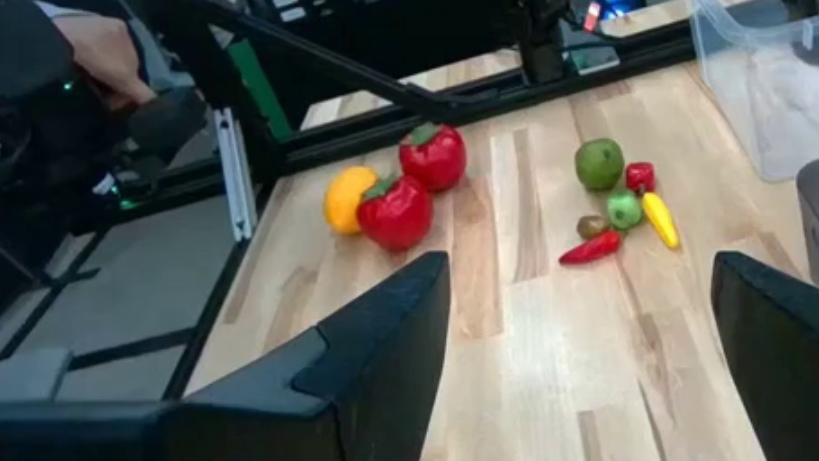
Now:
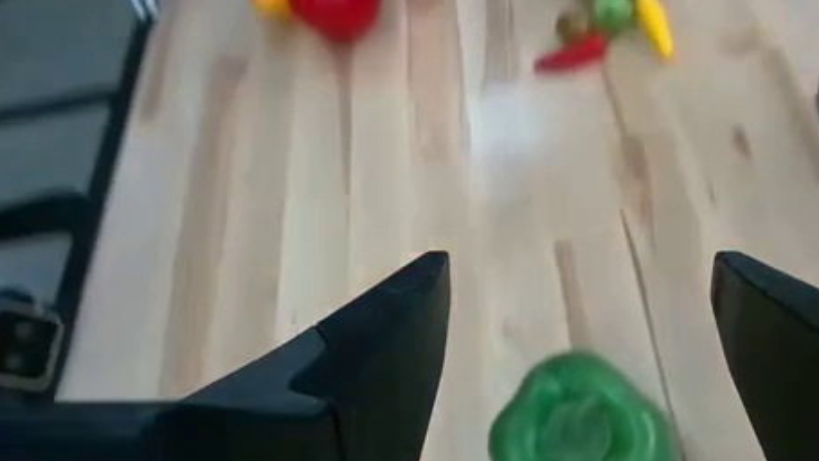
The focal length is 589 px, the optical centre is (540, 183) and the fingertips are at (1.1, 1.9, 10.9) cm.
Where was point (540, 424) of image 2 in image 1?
out of view
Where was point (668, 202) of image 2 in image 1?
[683, 371]
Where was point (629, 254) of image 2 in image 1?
[647, 421]
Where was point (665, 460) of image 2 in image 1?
out of view
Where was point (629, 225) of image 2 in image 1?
[646, 394]
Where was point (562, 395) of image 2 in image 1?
out of view
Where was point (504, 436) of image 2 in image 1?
out of view
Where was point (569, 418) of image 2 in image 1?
out of view
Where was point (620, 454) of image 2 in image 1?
out of view
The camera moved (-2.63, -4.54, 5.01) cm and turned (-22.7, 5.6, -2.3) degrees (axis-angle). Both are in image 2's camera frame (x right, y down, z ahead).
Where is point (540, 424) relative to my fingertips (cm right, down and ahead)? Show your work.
Match in image 1: out of view, so can't triangulate
Estimated depth ≈ 24.0 cm
Right of the camera = (x − centre x) × depth / focal length = (540 − 540) × 24.0 / 589 = 0.0 cm
Down from the camera = (y − centre y) × depth / focal length = (424 − 183) × 24.0 / 589 = 9.8 cm
Offset = (right, down, depth) − fingertips = (0.0, 9.8, 24.0) − (1.1, 1.9, 10.9) = (-1.1, 7.9, 13.1) cm
Between the fingers? no
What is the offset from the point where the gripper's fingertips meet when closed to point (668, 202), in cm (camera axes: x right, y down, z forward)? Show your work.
Match in image 1: (683, 371)
Lens distortion: small
Corrected for the turn = (683, 371) rotated by (22.7, -5.6, 2.3) degrees = (615, 134)
Disparity in y = 134 − 202 = -68 px
Pixels from centre = 134 − 183 = -49 px
Depth = (focal length × move down − pixels from centre × move ahead) / disparity = (589 × (-4.54) − (-49) × 5.01) / (-68) = (-2674.06 − (-245.49)) / (-68) = -2428.57 / (-68) = 35.7 cm
Right of the camera = (x − centre x) × depth / focal length = (668 − 540) × 35.7 / 589 = 7.8 cm
Down from the camera = (y − centre y) × depth / focal length = (202 − 183) × 35.7 / 589 = 1.2 cm
Offset = (right, down, depth) − fingertips = (7.8, 1.2, 35.7) − (1.1, 1.9, 10.9) = (6.7, -0.7, 24.8) cm
Between the fingers? no
